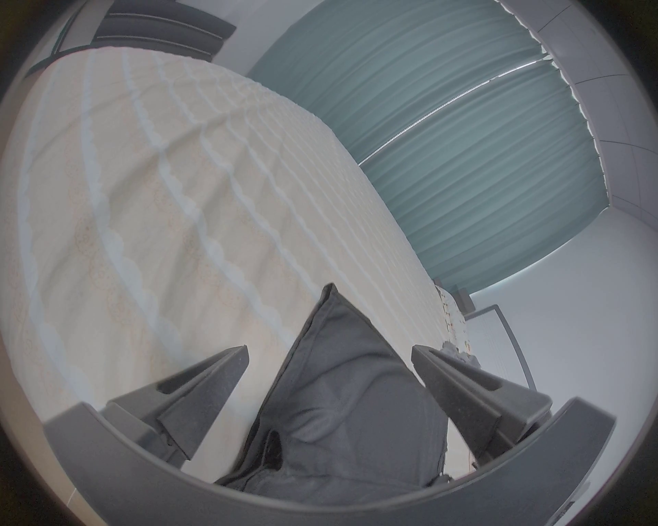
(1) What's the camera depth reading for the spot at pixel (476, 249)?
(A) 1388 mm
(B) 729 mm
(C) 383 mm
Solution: (A) 1388 mm
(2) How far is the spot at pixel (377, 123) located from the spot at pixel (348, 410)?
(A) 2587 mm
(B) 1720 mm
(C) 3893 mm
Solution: (B) 1720 mm
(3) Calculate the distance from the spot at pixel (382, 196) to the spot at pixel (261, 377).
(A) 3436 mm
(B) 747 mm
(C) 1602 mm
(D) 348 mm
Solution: (C) 1602 mm
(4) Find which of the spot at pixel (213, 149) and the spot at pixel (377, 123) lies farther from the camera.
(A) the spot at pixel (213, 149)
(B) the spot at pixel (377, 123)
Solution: (B) the spot at pixel (377, 123)
